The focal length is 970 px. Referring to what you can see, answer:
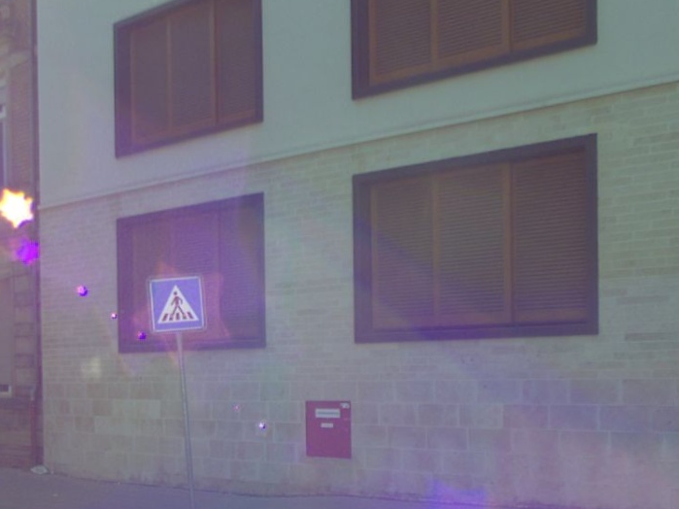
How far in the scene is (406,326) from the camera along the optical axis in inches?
470

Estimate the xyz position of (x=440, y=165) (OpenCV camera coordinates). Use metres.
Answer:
(1.16, -1.01, 12.07)

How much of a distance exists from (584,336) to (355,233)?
3133mm

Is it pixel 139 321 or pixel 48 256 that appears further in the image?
pixel 48 256

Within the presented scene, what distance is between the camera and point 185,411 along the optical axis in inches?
550

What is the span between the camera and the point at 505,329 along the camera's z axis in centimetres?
1126

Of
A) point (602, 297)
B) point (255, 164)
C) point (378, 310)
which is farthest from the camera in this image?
point (255, 164)

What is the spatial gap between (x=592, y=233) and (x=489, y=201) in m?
1.25

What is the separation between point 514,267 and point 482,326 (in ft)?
2.50

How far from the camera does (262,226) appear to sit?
43.8 feet

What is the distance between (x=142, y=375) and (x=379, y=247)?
4469 mm

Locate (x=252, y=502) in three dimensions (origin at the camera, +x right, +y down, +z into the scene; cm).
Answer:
(-104, 288, 1135)

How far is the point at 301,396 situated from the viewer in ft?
41.9

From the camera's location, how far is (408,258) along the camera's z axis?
1229 centimetres

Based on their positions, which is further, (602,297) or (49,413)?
(49,413)

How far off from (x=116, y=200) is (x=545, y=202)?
6875mm

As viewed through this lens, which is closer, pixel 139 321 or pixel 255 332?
pixel 255 332

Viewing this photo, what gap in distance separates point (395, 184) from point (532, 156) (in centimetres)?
173

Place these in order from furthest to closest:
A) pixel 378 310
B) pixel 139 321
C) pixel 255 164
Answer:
pixel 139 321
pixel 255 164
pixel 378 310

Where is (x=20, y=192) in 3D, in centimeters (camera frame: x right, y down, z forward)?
(-568, -109, 1688)

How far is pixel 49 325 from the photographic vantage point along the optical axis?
52.4ft

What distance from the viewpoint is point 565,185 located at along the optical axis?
11294 millimetres

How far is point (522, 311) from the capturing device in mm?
11432
